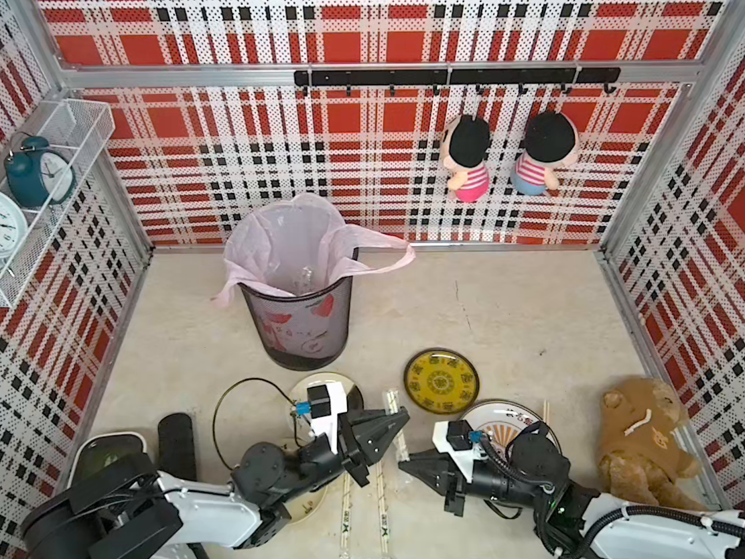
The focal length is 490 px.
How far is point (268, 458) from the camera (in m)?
0.602
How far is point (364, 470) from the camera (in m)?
0.640
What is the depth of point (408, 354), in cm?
103.5
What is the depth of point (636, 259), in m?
1.170
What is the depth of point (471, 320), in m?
1.092
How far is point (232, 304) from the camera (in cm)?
85.7
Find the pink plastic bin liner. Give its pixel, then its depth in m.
(303, 244), 0.964 m
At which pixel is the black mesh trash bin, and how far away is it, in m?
(300, 332), 0.891 m
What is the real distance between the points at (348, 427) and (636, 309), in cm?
85.9
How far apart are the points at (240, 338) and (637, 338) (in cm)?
88.2
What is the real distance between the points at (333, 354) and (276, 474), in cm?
44.5
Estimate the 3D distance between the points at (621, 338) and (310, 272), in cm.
69.6
